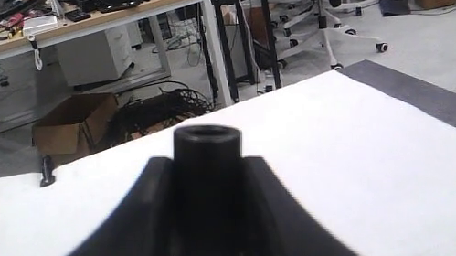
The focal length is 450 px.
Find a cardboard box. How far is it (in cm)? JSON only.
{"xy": [68, 134], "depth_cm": 196.4}
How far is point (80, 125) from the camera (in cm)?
195.1
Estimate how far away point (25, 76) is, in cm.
352.4
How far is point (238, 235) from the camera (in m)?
0.108
